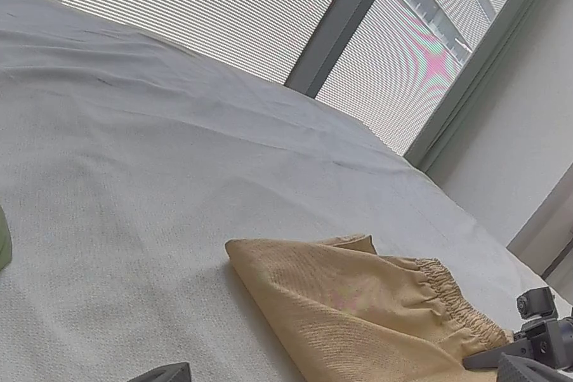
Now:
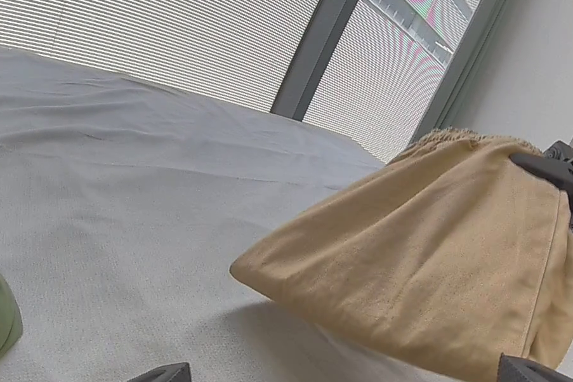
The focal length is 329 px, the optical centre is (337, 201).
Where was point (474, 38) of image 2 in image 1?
[494, 39]
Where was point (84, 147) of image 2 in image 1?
[96, 92]
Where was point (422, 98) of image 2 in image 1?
[436, 93]
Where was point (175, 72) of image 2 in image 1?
[192, 37]
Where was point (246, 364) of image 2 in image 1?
[241, 319]
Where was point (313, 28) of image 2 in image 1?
[334, 9]
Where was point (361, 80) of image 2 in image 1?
[377, 67]
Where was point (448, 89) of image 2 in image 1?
[463, 87]
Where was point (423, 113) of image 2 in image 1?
[435, 108]
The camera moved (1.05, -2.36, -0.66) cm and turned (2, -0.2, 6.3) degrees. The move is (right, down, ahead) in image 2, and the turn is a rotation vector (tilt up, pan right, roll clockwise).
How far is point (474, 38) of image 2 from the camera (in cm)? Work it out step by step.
Match in image 1: (494, 39)
Lens distortion: too large to triangulate
Estimated depth ≈ 182.8 cm
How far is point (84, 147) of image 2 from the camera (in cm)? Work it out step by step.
Match in image 1: (96, 92)
Lens distortion: too large to triangulate
Estimated depth ≈ 39.3 cm
